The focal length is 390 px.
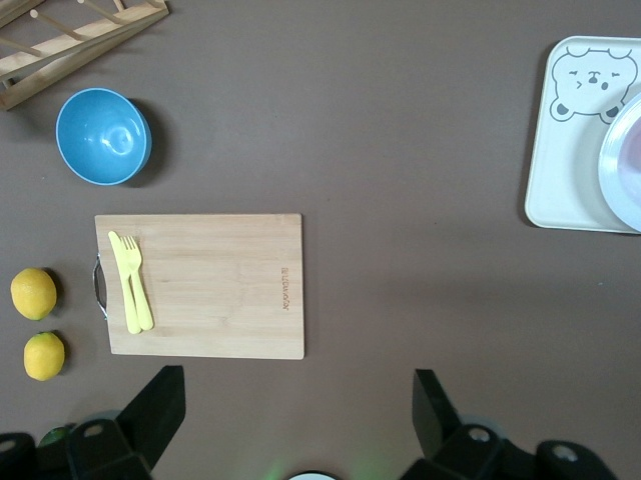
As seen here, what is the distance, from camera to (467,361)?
62.8cm

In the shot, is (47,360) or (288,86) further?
(47,360)

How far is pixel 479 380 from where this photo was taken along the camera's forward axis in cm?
63.3

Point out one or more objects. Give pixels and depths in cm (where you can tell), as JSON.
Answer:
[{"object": "tray", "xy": [571, 151], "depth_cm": 56.1}, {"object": "plate", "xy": [627, 166]}]

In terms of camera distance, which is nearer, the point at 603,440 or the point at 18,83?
the point at 18,83

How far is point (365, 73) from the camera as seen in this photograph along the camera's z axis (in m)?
0.560

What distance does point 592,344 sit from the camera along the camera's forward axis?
2.002 ft

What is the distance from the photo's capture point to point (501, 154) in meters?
0.570

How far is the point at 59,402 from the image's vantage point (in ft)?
2.260

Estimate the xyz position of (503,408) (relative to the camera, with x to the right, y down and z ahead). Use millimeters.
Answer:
(298, 273, 638)

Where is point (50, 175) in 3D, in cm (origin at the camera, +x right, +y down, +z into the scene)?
(-43.7, -11.0, 61.5)

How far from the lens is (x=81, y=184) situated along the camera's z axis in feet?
2.015

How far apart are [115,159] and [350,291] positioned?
41.4 centimetres

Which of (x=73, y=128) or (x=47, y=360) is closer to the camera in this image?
(x=73, y=128)

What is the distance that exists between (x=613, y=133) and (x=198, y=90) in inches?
23.95

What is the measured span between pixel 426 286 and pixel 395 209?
132mm

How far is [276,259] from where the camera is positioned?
0.606 metres

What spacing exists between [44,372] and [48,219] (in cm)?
25.2
